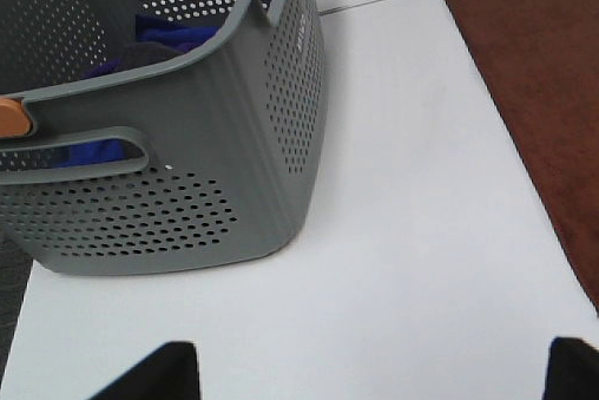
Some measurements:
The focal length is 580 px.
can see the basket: yes
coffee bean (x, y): no coffee bean in view
